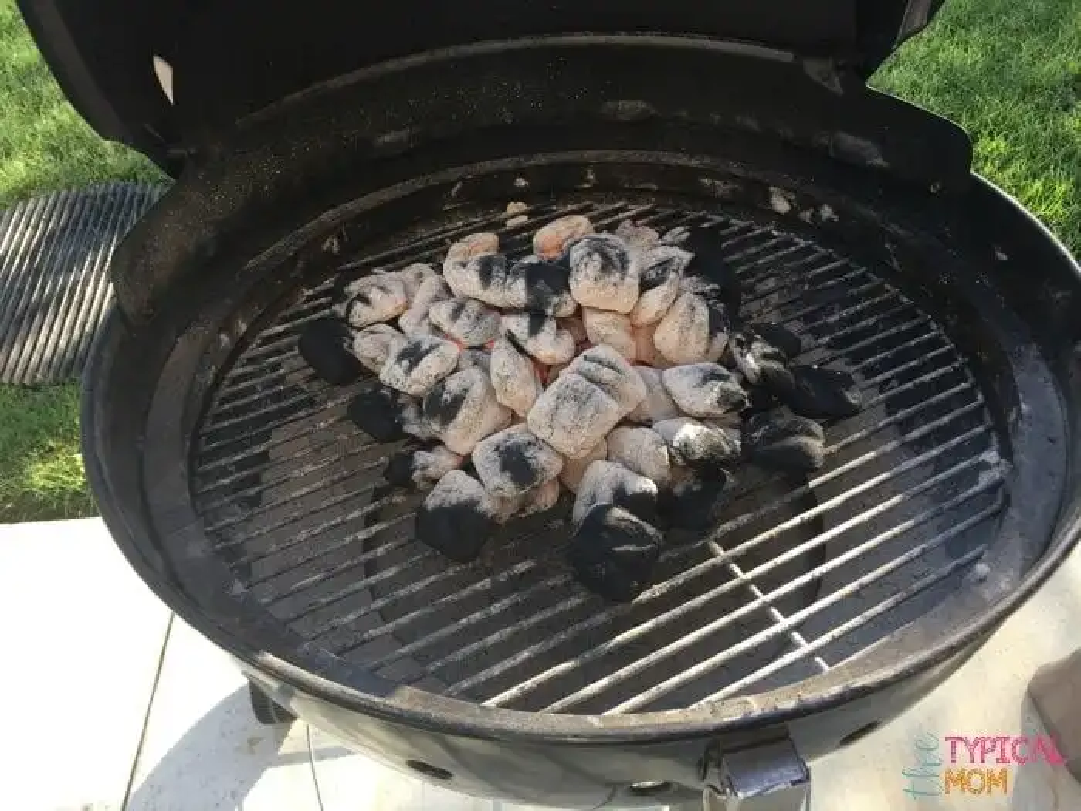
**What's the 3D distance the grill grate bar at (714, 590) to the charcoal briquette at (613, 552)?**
I get 6.0 cm.

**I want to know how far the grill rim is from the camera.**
68.9 cm from the camera.

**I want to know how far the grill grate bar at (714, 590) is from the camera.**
Depth: 82.0 cm.

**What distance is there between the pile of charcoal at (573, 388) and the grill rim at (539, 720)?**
I'd say 24.4 cm.

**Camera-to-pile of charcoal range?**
It's 87.4 cm away.

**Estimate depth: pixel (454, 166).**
Maybe 106.7 cm.

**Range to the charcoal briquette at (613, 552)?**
Roughly 82.0 cm.

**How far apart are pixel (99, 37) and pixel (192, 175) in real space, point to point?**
Just about 11.3 cm.

